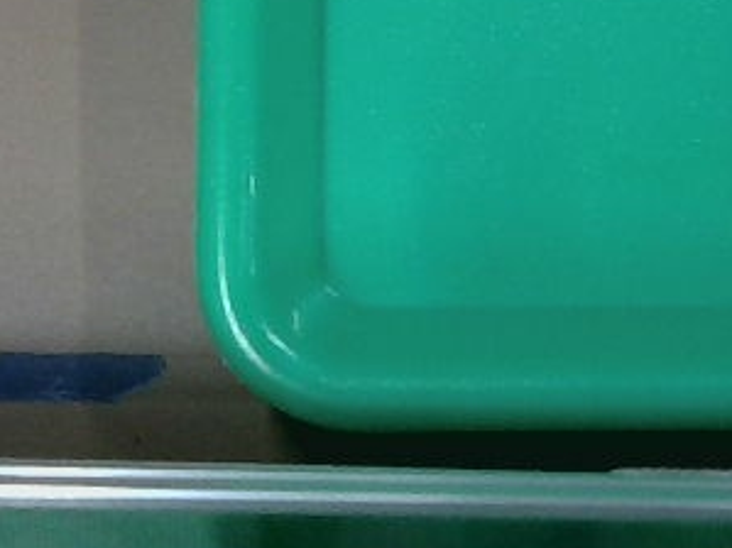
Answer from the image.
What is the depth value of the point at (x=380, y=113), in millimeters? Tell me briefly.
The camera sees the point at (x=380, y=113) at a depth of 227 mm.
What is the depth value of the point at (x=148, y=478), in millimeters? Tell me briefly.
The camera sees the point at (x=148, y=478) at a depth of 170 mm.
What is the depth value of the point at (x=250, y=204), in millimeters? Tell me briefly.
The camera sees the point at (x=250, y=204) at a depth of 206 mm.
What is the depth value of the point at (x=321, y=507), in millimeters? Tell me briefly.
The camera sees the point at (x=321, y=507) at a depth of 162 mm.
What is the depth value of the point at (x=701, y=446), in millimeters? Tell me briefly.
The camera sees the point at (x=701, y=446) at a depth of 214 mm.
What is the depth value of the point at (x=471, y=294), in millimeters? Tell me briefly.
The camera sees the point at (x=471, y=294) at a depth of 228 mm.
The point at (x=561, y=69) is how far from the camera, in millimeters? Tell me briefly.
Relative to the camera, the point at (x=561, y=69) sits at a depth of 226 mm.
